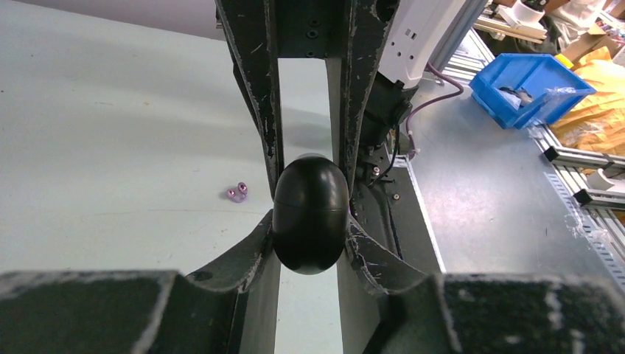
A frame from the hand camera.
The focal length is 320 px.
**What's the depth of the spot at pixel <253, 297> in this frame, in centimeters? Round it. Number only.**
6

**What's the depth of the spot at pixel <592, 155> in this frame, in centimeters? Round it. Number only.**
73

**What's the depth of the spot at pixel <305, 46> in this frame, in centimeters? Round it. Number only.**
16

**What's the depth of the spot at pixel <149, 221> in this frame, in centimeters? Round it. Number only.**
40

